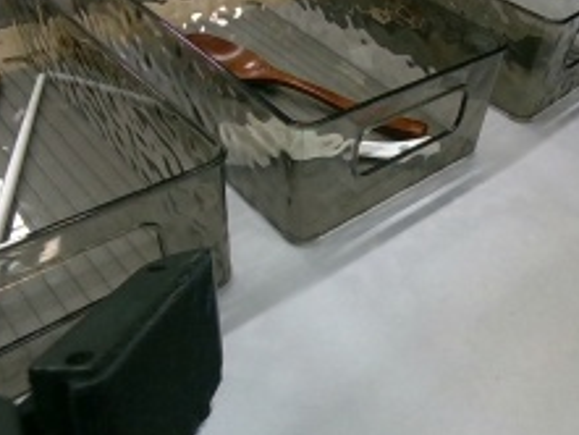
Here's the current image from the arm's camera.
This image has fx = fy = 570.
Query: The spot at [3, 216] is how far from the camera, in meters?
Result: 0.310 m
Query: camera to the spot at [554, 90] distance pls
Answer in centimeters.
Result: 39.0 cm
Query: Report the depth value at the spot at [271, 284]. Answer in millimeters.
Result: 284 mm
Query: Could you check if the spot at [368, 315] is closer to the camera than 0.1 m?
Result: no
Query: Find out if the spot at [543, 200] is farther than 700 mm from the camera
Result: no
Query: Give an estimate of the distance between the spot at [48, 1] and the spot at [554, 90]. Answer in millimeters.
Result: 324 mm
